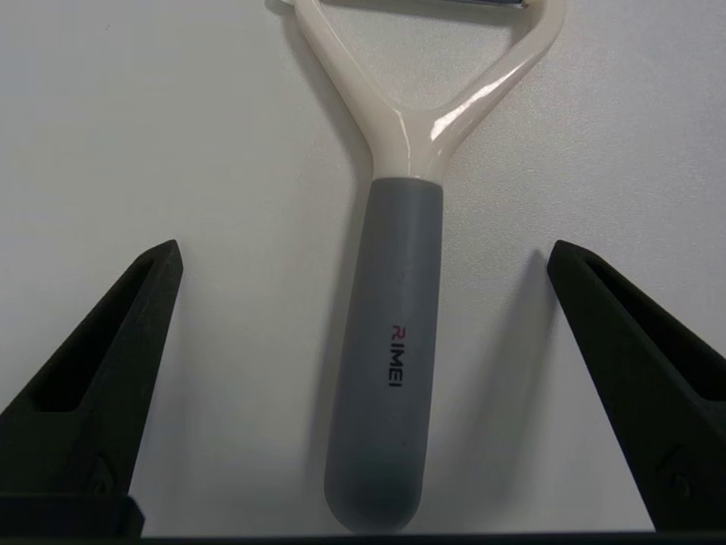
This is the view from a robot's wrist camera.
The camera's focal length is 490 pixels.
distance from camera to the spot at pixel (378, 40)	5.2 inches
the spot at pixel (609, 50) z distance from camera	5.4 inches
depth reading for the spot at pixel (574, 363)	5.4 inches
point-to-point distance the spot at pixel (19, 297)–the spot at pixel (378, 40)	4.7 inches
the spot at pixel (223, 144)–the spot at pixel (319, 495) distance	4.0 inches
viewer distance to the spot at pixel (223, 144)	5.1 inches
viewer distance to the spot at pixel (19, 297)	5.0 inches
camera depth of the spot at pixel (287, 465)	5.3 inches
